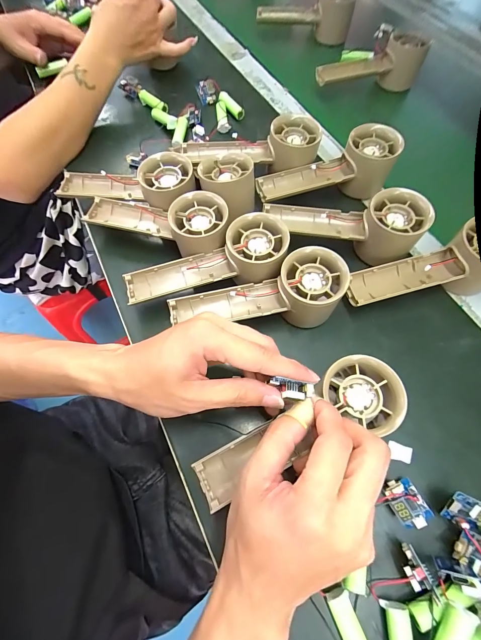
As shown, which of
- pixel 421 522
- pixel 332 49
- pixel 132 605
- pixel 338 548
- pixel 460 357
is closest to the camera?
pixel 338 548

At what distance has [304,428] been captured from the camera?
0.180m

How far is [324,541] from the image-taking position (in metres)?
0.143

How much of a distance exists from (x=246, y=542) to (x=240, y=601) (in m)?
0.039

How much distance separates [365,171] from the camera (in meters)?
0.320

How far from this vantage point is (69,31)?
1.444ft

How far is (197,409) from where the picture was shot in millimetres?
190

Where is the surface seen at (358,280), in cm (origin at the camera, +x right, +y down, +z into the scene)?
(11.3, -3.8, 28.1)

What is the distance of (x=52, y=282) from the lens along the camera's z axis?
0.635 m

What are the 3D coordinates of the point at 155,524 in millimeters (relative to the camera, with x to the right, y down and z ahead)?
(-100, 241, 345)

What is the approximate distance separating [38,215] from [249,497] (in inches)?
24.01

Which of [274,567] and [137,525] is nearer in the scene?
[274,567]

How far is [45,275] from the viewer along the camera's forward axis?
1.994ft

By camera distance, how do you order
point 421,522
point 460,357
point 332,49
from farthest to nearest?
point 332,49, point 460,357, point 421,522

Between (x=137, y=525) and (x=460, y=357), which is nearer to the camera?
(x=460, y=357)

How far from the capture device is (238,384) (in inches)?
7.71

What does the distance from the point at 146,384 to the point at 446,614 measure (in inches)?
9.34

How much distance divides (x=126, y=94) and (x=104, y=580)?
2.076 feet

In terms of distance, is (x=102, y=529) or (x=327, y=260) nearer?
(x=327, y=260)

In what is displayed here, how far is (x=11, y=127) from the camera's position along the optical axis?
0.342 meters

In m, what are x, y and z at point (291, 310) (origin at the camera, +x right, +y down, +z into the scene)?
(0.046, -0.008, 0.262)

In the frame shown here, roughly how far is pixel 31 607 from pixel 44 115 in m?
0.499

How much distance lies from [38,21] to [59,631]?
29.58 inches
